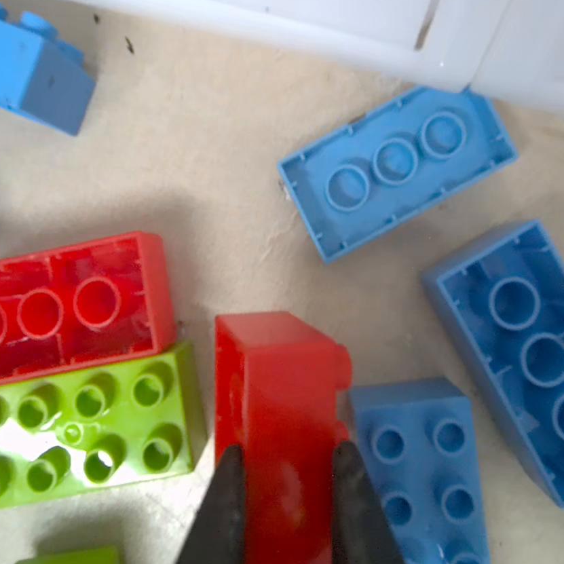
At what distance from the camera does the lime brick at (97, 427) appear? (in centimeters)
It's 12.8 centimeters away.
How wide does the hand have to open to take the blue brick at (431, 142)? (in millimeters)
32 millimeters or so.
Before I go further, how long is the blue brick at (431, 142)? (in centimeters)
Roughly 6.3 centimeters.
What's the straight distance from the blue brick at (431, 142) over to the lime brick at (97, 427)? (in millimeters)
They're about 124 millimeters apart.
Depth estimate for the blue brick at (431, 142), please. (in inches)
Roughly 5.5 inches from the viewpoint.
